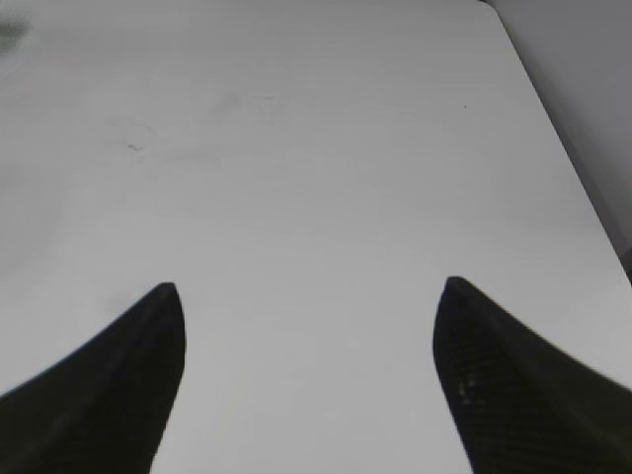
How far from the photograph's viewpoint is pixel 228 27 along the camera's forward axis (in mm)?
557

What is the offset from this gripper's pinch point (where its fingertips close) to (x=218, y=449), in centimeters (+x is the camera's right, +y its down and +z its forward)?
(-5.8, 11.1, 16.8)

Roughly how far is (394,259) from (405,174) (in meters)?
0.092

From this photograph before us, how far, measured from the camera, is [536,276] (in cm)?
37.6

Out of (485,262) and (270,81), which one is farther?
(270,81)

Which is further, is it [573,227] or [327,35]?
[327,35]

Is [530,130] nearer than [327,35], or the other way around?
[530,130]

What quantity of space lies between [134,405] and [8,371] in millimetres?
279

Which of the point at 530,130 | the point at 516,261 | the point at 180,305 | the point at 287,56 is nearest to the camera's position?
the point at 180,305

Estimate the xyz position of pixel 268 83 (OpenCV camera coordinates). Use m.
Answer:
(-0.052, -0.140, 0.500)

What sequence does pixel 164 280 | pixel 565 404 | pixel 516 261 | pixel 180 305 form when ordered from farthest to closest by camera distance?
1. pixel 516 261
2. pixel 164 280
3. pixel 180 305
4. pixel 565 404

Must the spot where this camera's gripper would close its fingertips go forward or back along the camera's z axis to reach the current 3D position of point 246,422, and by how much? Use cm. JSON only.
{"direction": "forward", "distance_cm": 17.8}

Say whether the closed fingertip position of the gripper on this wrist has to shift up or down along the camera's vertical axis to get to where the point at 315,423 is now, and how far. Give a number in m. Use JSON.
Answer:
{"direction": "down", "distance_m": 0.101}

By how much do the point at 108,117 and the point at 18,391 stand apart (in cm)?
42.7

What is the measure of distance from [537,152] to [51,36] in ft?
1.696

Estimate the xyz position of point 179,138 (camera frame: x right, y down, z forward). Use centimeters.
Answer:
(-12.7, -7.3, 44.4)

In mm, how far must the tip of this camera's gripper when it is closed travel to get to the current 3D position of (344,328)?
226

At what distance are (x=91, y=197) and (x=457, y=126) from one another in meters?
0.338

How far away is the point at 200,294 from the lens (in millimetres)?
349

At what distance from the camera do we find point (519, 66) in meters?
0.542

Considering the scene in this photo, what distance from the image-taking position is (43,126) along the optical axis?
17.43 inches

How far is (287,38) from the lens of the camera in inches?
21.71

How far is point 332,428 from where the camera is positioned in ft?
0.985

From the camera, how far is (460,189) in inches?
16.80

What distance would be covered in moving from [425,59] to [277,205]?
0.265 m

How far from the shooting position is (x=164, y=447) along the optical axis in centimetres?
28.8

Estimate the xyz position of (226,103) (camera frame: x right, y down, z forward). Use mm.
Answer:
(-90, -114, 477)
